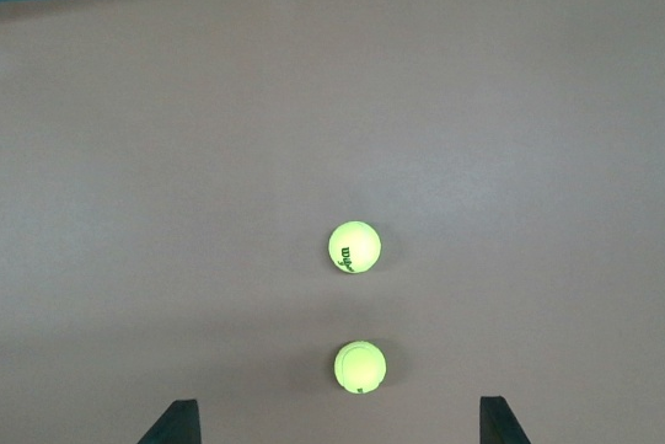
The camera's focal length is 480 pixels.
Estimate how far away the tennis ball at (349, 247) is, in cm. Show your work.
Physical size ≈ 6.6 cm
Opposite edges: (328, 247), (380, 247)
Size in the image = 380 - 328 = 52 px
Depth = focal length * physical size / size in the image = 480 * 6.6 / 52 = 60.9 cm
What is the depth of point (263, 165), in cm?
65.7
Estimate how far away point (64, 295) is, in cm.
65.3
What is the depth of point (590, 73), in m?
0.659
